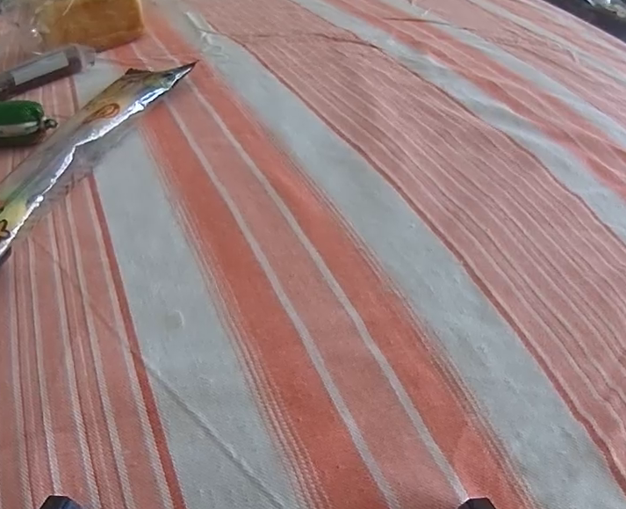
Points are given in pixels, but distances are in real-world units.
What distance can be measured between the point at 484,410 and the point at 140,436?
0.09m

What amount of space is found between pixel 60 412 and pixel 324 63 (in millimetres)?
255

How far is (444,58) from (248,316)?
0.851 feet

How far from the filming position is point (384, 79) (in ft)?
0.98

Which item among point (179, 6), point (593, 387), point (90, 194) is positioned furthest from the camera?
point (179, 6)

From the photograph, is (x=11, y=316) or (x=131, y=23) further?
(x=131, y=23)

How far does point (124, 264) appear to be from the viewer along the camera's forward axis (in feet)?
0.57

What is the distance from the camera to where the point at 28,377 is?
0.445 ft

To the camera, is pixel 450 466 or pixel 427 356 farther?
pixel 427 356

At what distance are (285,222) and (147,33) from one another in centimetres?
25.3

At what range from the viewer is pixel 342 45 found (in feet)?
1.12

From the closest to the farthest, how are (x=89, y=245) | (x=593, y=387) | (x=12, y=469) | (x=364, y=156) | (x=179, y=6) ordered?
(x=12, y=469), (x=593, y=387), (x=89, y=245), (x=364, y=156), (x=179, y=6)

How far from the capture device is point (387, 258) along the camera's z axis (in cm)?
18.1

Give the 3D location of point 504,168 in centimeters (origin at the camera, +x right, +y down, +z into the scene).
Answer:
(8.6, -4.1, 23.4)

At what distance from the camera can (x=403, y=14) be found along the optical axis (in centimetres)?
41.9

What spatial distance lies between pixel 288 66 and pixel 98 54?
0.13 meters

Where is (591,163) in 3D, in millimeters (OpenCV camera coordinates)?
(142, -52, 251)

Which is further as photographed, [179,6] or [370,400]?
[179,6]

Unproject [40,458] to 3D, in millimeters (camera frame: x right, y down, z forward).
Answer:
(-69, 50, 117)

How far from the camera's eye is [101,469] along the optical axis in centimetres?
11.7

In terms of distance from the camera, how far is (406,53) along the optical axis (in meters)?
0.34

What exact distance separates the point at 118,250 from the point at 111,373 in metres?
0.05

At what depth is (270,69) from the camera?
30.4cm
